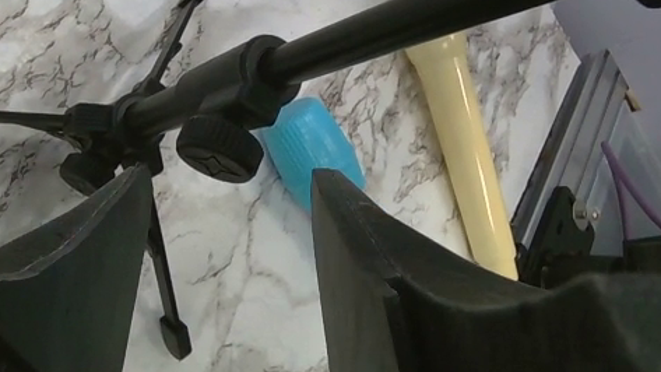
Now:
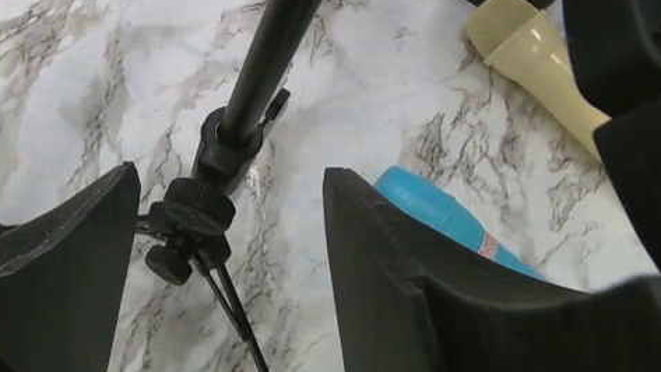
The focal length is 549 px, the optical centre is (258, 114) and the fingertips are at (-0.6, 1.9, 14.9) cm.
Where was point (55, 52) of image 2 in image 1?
out of view
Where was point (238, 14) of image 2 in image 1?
out of view
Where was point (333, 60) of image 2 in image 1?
out of view
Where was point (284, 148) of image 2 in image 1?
[211, 37]
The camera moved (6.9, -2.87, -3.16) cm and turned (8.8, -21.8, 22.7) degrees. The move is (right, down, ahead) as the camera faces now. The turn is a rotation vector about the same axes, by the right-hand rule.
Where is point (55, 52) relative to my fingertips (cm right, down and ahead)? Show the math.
Same point in image 1: out of view, so can't triangulate
Depth ≈ 35.5 cm
Right of the camera = (x - centre x) × depth / focal length = (55 - 258) × 35.5 / 549 = -13.1 cm
Down from the camera = (y - centre y) × depth / focal length = (52 - 114) × 35.5 / 549 = -4.0 cm
Offset = (right, down, depth) - fingertips = (-13.1, -4.0, 35.5) - (-0.6, 1.9, 14.9) = (-12.5, -5.9, 20.6) cm
Between the fingers? no
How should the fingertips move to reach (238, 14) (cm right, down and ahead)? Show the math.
Same point in image 1: out of view, so can't triangulate
Depth ≈ 38.7 cm
Right of the camera = (x - centre x) × depth / focal length = (238 - 258) × 38.7 / 549 = -1.4 cm
Down from the camera = (y - centre y) × depth / focal length = (14 - 114) × 38.7 / 549 = -7.0 cm
Offset = (right, down, depth) - fingertips = (-1.4, -7.0, 38.7) - (-0.6, 1.9, 14.9) = (-0.8, -8.9, 23.8) cm
Between the fingers? no
